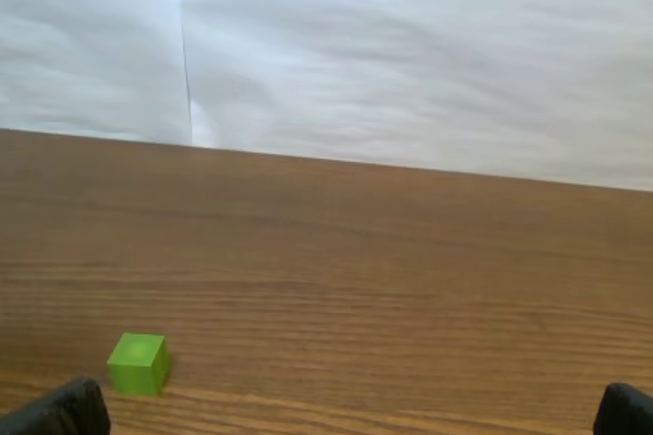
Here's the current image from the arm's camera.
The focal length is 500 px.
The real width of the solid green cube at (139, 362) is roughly 35 mm.
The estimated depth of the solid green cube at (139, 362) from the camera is 297 mm.
